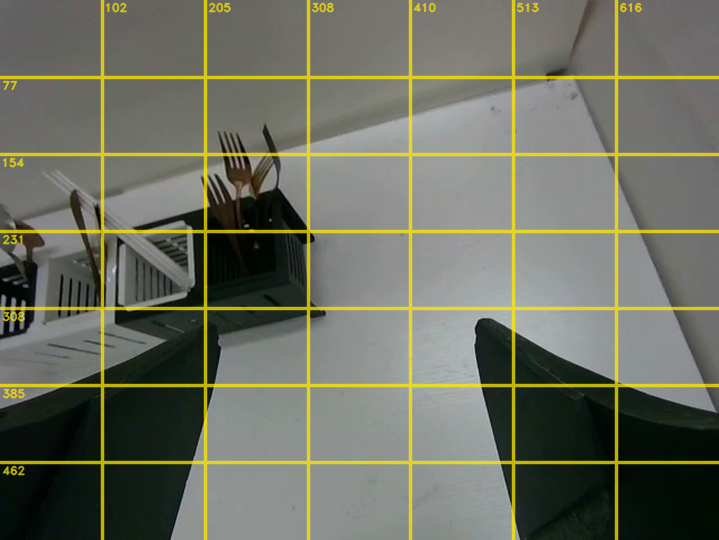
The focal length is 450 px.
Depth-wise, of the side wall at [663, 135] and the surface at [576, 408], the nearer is the surface at [576, 408].
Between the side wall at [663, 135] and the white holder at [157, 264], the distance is 54.1 centimetres.
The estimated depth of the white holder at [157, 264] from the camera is 48.2 centimetres.
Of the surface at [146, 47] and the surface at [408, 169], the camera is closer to the surface at [146, 47].
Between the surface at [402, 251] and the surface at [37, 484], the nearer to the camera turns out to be the surface at [37, 484].
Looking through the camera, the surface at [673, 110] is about 41.6 centimetres away.
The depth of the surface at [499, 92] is 59.3 centimetres.
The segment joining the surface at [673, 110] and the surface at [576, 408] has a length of 46.1 centimetres.
